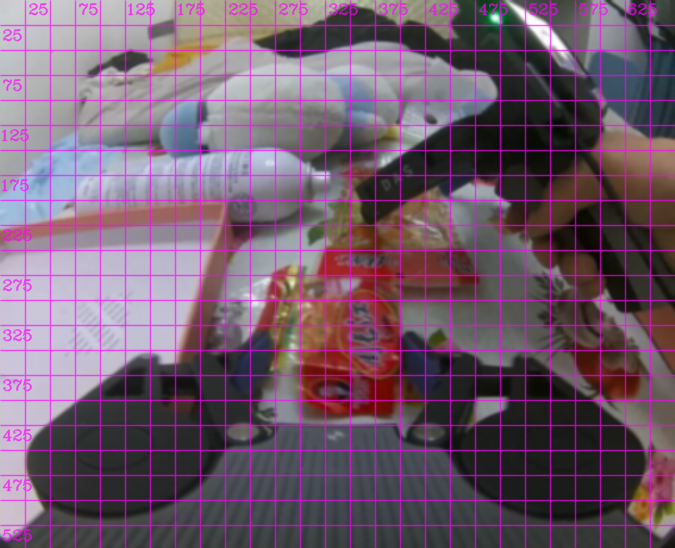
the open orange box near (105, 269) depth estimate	199 mm
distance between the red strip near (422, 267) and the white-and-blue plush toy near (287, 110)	160 mm
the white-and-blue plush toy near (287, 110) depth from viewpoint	230 mm
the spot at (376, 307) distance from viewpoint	164 mm
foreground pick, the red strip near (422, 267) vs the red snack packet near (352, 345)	The red snack packet
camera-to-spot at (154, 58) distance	1320 mm
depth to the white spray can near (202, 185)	210 mm
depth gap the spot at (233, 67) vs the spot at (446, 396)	498 mm
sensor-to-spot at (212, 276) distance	180 mm
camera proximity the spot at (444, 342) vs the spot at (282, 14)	The spot at (444, 342)
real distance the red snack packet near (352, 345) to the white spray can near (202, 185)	156 mm
